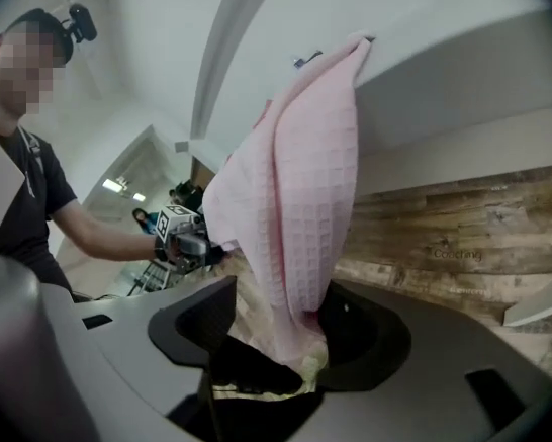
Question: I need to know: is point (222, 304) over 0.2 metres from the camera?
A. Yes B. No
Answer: B

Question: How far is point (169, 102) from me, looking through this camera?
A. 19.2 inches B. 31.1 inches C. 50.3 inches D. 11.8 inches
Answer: C

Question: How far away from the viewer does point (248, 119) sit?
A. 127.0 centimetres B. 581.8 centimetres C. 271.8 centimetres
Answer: A

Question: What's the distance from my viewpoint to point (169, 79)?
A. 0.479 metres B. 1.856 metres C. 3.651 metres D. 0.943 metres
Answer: D

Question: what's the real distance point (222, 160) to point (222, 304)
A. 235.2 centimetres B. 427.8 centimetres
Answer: A

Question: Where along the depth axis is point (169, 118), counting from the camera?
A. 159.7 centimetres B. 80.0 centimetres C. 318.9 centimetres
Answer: A

